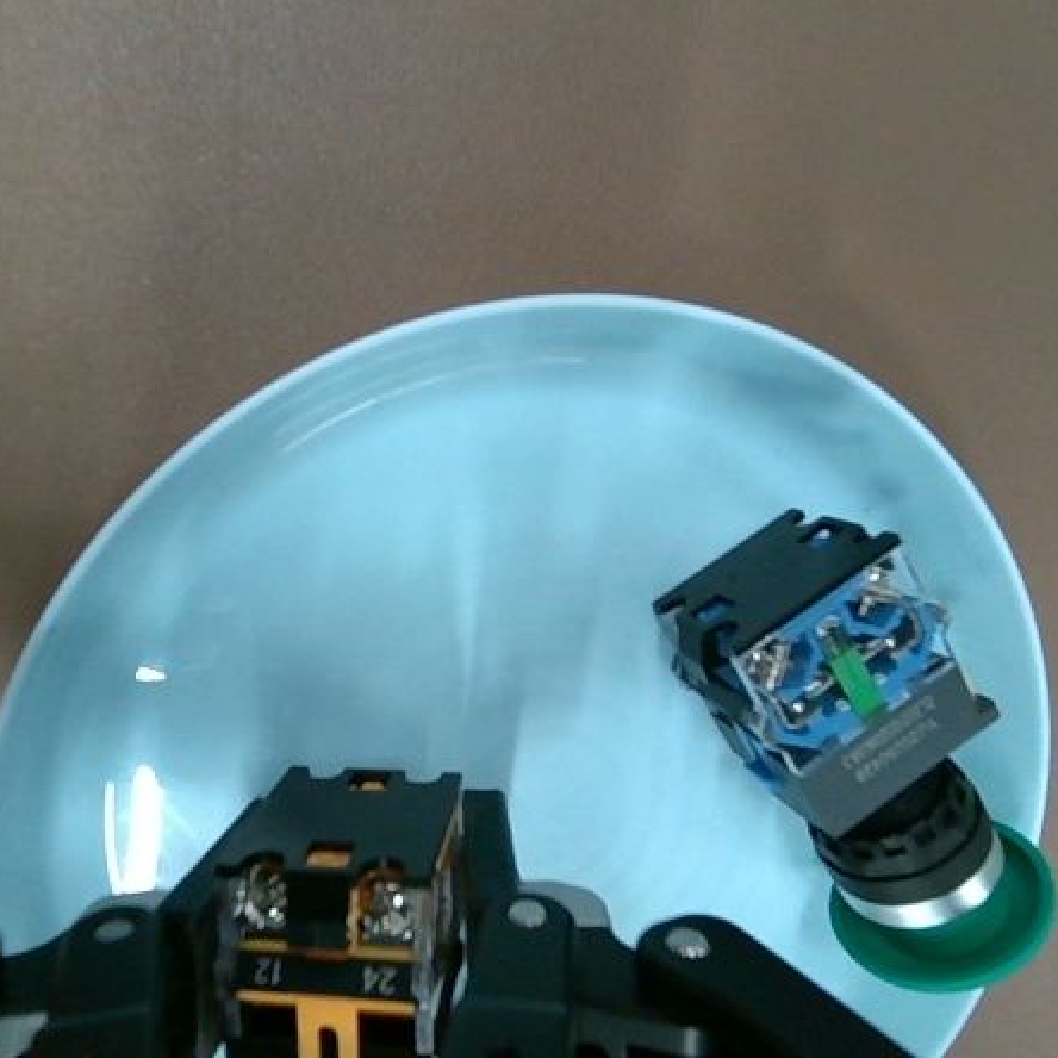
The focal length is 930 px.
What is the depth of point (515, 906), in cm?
11.9
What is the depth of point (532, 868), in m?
0.17
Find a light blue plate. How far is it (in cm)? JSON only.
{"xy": [403, 563], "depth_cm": 15.5}
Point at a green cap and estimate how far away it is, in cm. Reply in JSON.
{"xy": [985, 944], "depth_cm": 15.5}
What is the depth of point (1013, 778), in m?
0.17
